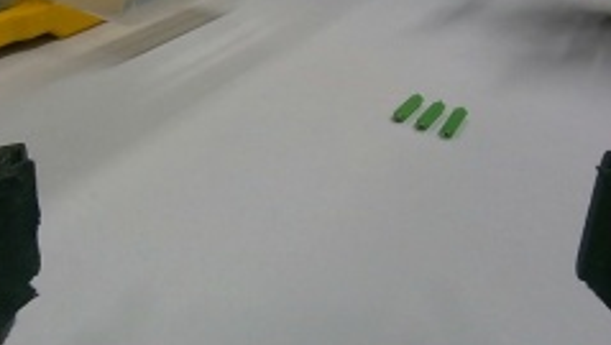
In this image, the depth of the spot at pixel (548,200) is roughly 10 in.
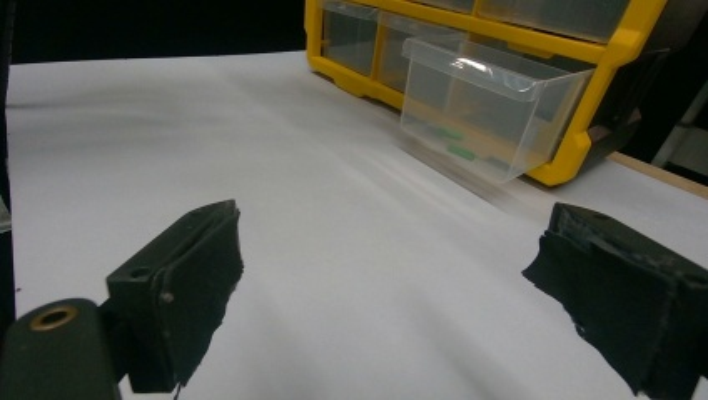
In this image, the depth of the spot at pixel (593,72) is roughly 10 in.
